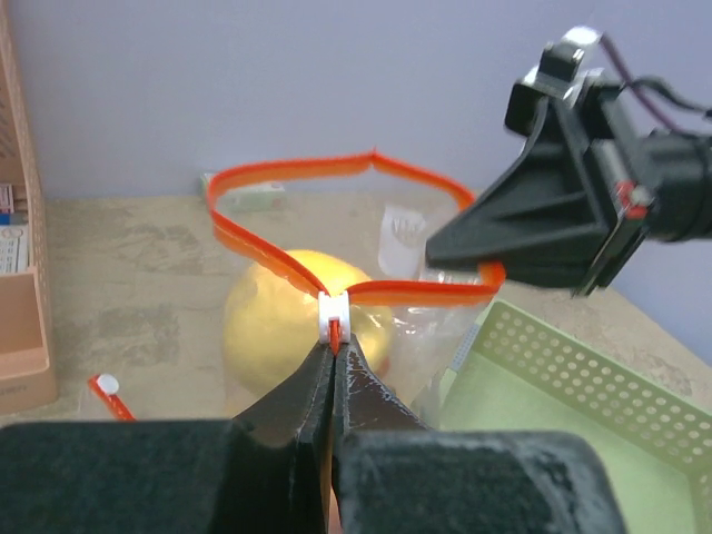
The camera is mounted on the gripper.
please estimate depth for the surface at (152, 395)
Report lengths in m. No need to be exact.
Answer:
0.38
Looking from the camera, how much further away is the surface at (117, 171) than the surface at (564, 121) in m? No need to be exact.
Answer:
0.35
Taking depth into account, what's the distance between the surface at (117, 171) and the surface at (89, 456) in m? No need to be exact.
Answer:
0.64
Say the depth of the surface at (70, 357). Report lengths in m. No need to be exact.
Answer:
0.39
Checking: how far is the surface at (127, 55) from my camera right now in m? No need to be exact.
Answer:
0.50
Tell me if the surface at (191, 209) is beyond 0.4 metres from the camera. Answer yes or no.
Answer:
yes
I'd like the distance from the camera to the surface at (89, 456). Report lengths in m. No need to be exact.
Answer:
0.03
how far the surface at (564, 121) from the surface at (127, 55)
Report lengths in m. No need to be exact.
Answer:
0.50
